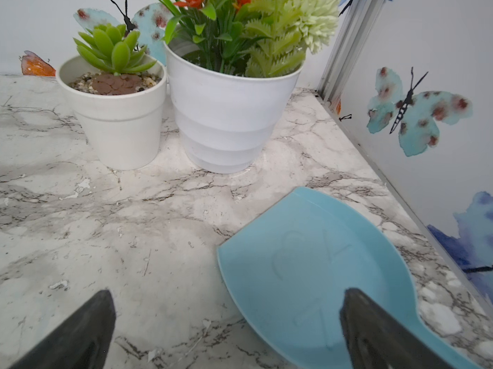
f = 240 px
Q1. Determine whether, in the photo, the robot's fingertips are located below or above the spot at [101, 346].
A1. Above.

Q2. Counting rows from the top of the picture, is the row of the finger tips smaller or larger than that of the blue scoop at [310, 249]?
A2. Larger.

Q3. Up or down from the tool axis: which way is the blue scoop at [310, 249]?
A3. Down.

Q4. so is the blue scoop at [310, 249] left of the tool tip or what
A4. No.

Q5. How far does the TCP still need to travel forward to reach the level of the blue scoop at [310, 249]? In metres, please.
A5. Approx. 0.098 metres.

